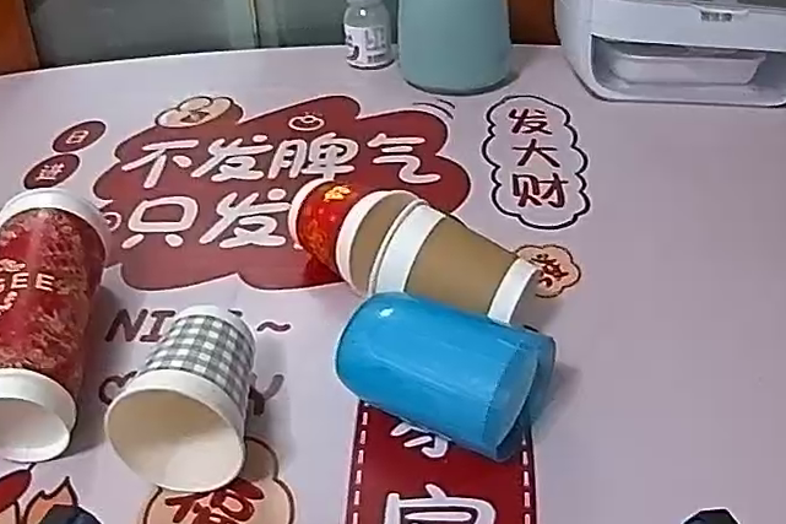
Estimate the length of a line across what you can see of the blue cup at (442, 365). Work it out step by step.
Actual span: about 6.2 cm
Opposite edges: (417, 425), (466, 312)
Span in the image = sqrt((466 - 417)^2 + (425 - 312)^2) = 123 px
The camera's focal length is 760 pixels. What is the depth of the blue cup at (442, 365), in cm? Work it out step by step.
Depth = focal length * actual span / span in the image = 760 * 6.2 / 123 = 38.3 cm
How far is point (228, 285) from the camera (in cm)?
51.1
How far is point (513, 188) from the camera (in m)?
0.584
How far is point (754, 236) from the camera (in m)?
0.525
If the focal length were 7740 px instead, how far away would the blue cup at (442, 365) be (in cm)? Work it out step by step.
Depth = focal length * actual span / span in the image = 7740 * 6.2 / 123 = 390.1 cm
